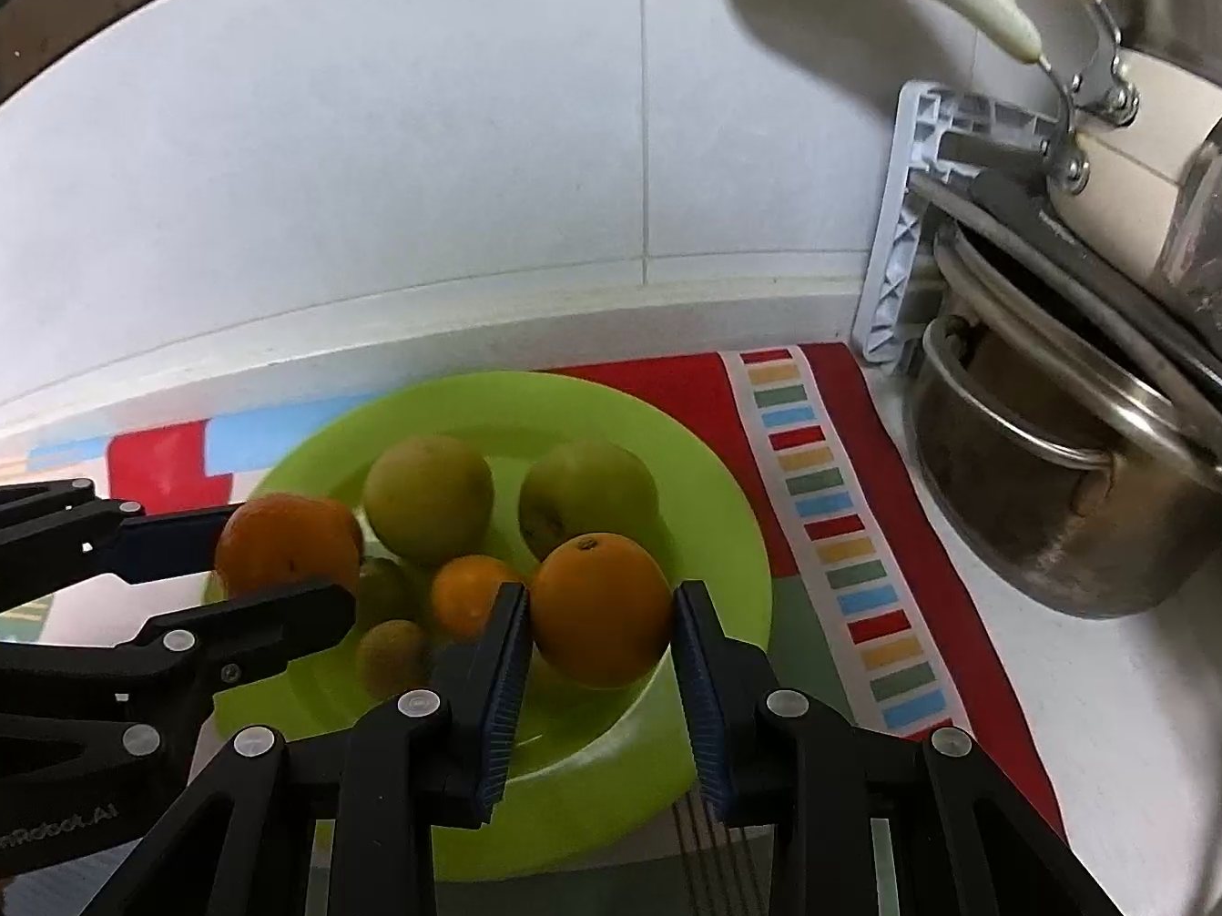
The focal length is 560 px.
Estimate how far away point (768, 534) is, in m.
0.221
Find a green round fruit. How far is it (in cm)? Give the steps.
Location: (428, 495)
Edges: (428, 436), (428, 566)
Size in the image = 566 - 436 = 130 px
Real size ~ 4.7 cm
Depth = focal length * real size / size in the image = 560 * 4.7 / 130 = 20.2 cm
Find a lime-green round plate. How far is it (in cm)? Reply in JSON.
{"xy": [600, 762], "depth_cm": 14.7}
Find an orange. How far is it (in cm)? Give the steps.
Location: (600, 594)
Edges: (531, 610), (672, 610)
Size in the image = 672 - 531 = 141 px
Real size ~ 2.9 cm
Depth = focal length * real size / size in the image = 560 * 2.9 / 141 = 11.5 cm
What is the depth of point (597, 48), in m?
0.196
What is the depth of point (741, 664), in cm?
9.0
